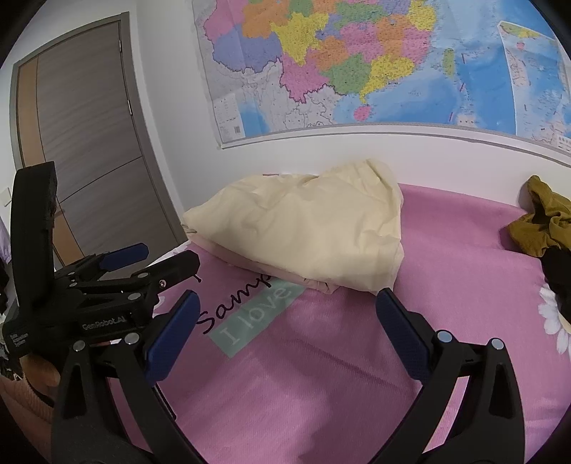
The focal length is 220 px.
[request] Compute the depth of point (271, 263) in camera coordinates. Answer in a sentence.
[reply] Point (271, 263) appears at a camera distance of 25 cm.
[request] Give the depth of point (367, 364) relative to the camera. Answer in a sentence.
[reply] From the viewpoint of this photo, point (367, 364) is 16 cm away.
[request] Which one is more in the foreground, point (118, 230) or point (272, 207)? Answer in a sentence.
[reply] In the depth comparison of point (118, 230) and point (272, 207), the closer one is point (272, 207).
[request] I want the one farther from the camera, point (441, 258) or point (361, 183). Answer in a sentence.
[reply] Between point (441, 258) and point (361, 183), the object deeper in the scene is point (361, 183).
